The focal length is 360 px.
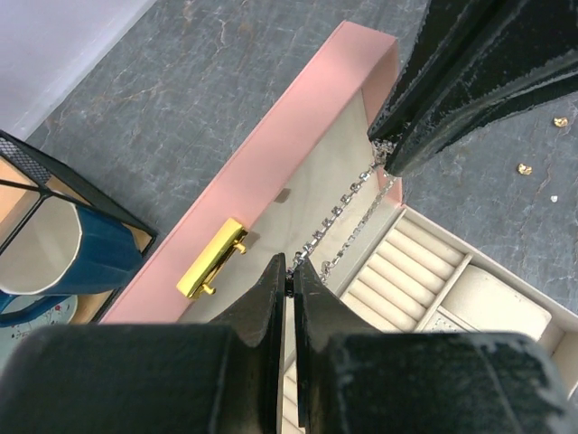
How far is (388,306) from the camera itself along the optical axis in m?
0.28

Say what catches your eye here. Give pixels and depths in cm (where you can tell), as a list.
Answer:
- gold clasp (212, 258): 12.8 cm
- thin silvery chain (348, 197)

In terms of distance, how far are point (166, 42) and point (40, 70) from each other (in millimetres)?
163

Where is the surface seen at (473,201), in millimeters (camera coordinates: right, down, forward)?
(186, -18, 365)

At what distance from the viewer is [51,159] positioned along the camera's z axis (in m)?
0.40

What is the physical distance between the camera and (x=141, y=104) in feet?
1.47

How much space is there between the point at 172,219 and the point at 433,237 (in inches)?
10.91

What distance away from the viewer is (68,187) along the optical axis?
0.32 metres

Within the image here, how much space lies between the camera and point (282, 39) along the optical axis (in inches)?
17.53

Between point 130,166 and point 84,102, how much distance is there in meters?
0.12

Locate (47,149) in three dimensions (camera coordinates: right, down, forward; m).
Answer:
(-0.316, -0.088, 0.448)

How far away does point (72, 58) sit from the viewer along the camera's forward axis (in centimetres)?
47.1

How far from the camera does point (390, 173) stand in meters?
0.12

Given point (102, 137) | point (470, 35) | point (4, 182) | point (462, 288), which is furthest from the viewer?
point (102, 137)

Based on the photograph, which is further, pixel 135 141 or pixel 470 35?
pixel 135 141

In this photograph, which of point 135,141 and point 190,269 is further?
point 135,141

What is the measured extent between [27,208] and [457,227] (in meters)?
0.37

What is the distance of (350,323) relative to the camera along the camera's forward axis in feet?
0.26
